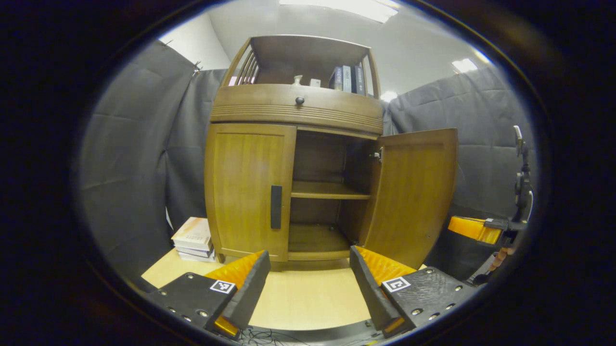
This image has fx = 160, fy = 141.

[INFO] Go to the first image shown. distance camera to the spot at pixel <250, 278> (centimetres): 8.0
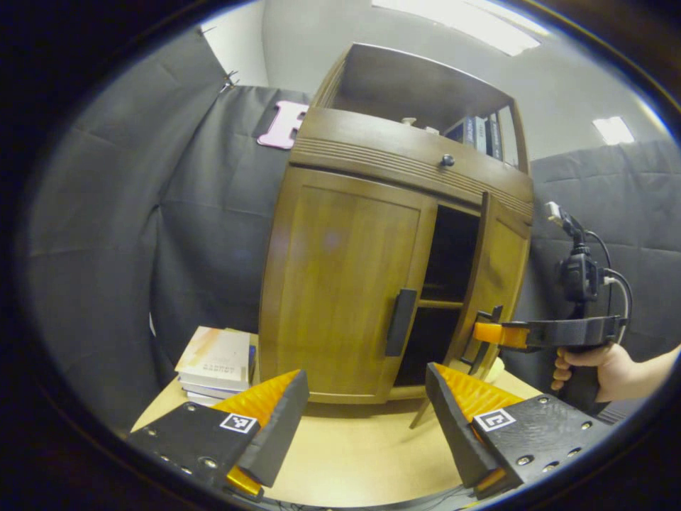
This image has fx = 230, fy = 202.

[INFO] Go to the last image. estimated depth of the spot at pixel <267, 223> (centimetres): 66.9
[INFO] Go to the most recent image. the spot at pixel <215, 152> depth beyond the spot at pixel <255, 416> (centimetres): 53.1
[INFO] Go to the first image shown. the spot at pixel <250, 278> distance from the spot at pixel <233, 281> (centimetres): 1.3
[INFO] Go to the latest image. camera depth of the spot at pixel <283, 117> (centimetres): 65.5
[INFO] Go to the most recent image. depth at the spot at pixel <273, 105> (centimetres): 63.9
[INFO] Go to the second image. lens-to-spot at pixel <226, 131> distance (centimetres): 60.2
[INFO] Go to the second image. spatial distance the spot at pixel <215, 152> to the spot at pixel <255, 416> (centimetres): 80.2
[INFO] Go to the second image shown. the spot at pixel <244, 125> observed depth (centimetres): 61.9
